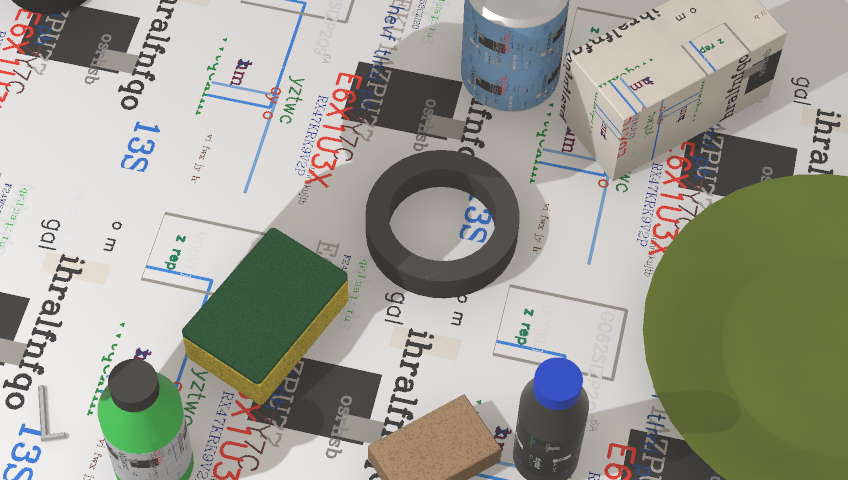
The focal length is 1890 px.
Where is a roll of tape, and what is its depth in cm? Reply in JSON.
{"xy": [451, 176], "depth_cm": 135.6}
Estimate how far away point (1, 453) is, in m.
1.256
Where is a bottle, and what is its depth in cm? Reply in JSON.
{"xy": [551, 422], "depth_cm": 117.6}
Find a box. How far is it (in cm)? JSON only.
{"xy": [668, 78], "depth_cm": 132.4}
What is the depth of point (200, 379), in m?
1.286
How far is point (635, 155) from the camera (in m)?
1.361
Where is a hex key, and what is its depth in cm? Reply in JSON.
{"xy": [44, 418], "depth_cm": 126.5}
